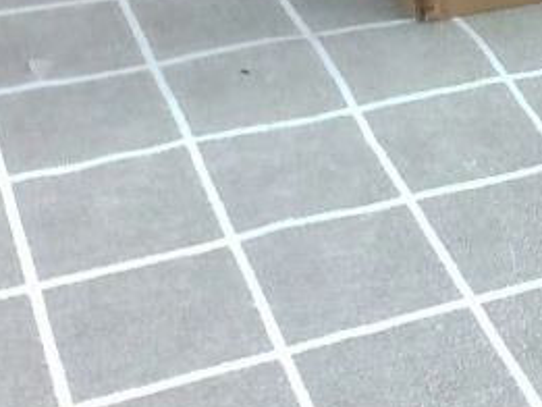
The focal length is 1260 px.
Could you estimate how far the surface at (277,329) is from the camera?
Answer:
29.8 cm
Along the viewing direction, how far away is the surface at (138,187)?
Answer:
33.6 cm
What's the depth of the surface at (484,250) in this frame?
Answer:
31.8 cm
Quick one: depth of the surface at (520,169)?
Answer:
34.1 cm
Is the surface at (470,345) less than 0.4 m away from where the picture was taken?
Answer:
yes
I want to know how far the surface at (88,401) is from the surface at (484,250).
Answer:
10.4 cm
